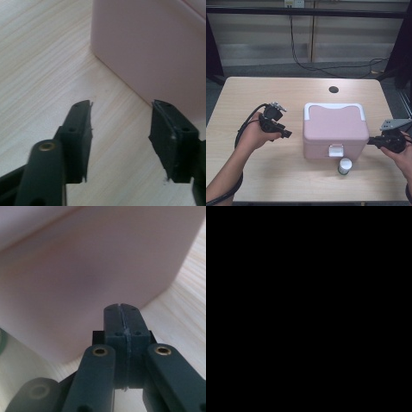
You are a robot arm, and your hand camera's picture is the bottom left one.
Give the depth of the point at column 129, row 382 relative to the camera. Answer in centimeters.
8.2 centimeters
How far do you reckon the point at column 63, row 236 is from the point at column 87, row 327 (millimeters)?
70 millimeters
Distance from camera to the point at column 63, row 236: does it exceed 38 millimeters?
yes
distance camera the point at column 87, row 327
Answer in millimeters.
121 millimeters
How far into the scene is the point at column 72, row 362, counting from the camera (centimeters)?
16.2 centimeters
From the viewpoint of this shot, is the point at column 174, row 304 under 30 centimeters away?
yes
